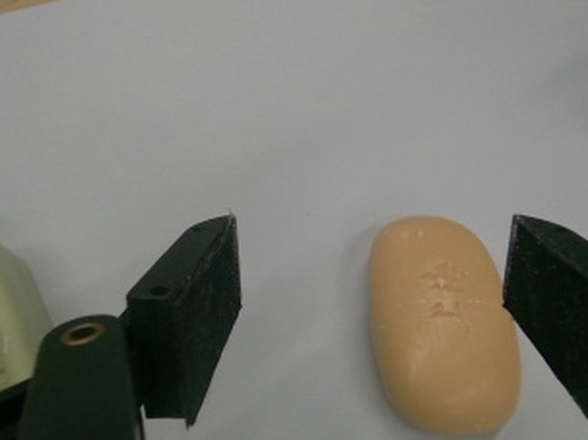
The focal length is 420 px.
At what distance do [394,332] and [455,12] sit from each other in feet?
0.942

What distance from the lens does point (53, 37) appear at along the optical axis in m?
0.295

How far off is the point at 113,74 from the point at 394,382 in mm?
245

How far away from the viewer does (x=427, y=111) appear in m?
0.258

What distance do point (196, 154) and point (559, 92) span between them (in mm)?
242

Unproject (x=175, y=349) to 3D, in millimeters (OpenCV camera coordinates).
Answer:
(-19, 21, 69)

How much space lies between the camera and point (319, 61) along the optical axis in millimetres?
285

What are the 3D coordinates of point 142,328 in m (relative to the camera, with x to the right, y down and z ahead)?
(-0.024, 0.017, 0.070)

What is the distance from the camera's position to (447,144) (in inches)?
9.49

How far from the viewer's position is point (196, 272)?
0.253ft

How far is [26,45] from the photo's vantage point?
289mm

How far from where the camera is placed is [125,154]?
23.4 cm

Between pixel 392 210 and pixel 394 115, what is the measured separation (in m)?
0.074

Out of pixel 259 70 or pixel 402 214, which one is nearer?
pixel 402 214

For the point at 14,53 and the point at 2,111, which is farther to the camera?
the point at 14,53

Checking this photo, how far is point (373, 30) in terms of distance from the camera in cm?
30.9

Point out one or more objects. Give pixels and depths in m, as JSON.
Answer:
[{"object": "peach-coloured soap", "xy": [445, 322], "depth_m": 0.152}]

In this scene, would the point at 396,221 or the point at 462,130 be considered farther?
the point at 462,130
